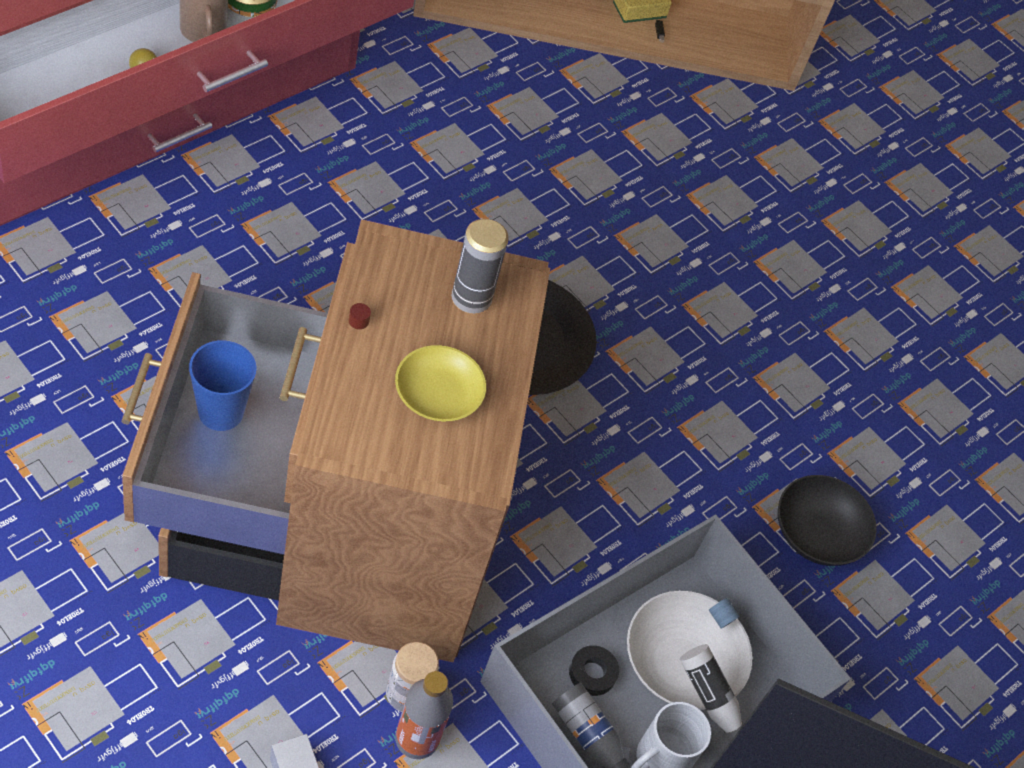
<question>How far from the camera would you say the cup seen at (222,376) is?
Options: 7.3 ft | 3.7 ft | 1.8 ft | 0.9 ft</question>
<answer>7.3 ft</answer>
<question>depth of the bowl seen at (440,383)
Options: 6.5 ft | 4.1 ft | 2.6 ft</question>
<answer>6.5 ft</answer>
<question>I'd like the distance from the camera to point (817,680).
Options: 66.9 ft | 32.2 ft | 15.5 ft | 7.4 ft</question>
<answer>7.4 ft</answer>
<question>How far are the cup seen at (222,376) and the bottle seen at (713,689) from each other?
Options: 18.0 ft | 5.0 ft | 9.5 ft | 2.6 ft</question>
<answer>2.6 ft</answer>
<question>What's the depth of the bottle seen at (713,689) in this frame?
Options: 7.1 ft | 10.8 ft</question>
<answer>7.1 ft</answer>
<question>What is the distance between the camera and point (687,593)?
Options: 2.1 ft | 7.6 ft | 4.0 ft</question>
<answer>7.6 ft</answer>
